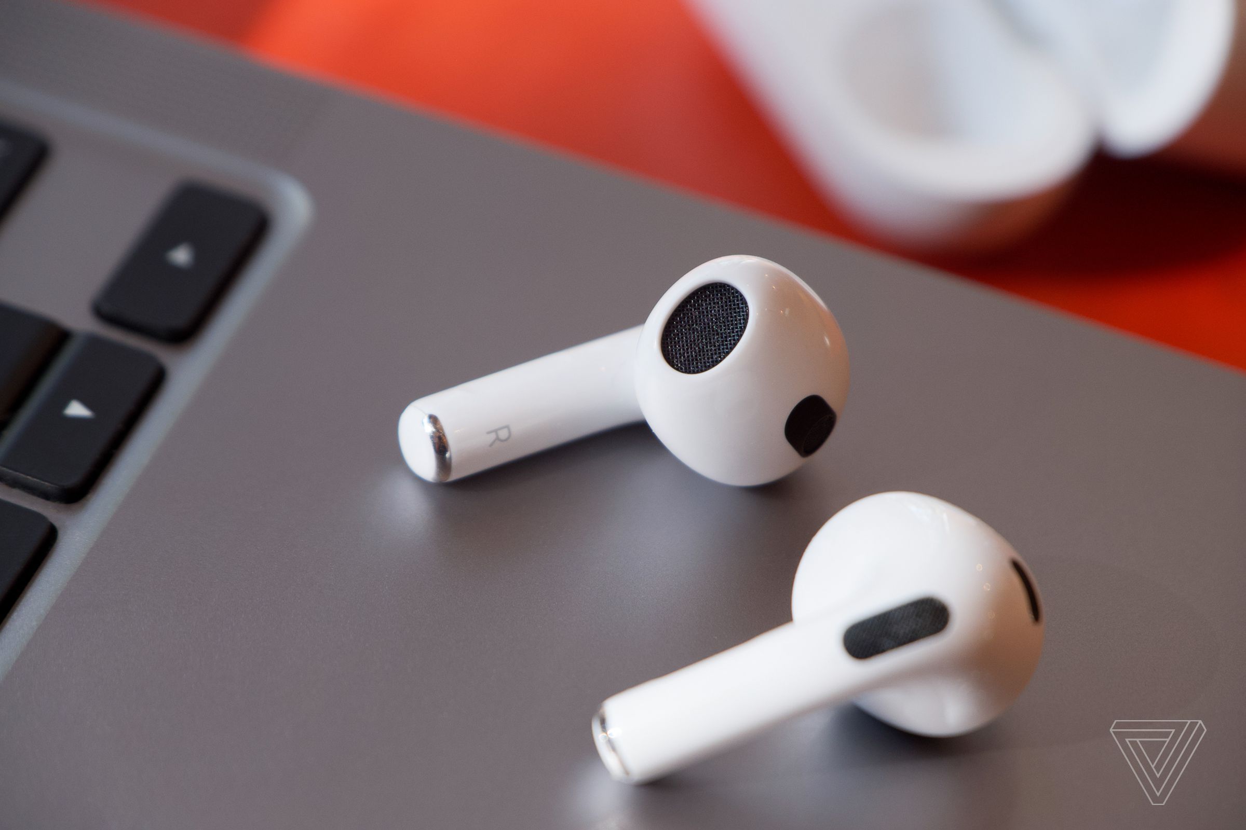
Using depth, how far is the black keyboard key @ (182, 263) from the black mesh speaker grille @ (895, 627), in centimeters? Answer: 6.1 centimeters
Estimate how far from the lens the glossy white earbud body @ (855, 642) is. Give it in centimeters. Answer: 9.9 centimeters
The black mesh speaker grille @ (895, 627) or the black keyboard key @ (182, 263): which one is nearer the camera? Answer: The black mesh speaker grille
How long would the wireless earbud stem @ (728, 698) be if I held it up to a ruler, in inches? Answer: 0.7 inches
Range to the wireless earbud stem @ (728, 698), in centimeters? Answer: 10.0 centimeters
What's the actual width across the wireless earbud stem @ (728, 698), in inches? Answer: 0.2 inches
